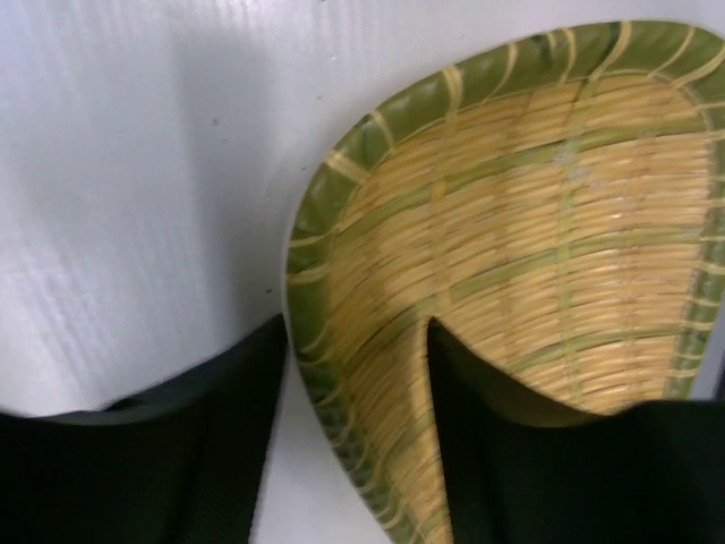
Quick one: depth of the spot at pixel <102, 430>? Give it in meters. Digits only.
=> 0.047
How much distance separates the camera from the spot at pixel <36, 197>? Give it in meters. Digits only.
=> 0.113
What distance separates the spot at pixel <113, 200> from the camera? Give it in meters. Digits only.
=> 0.119
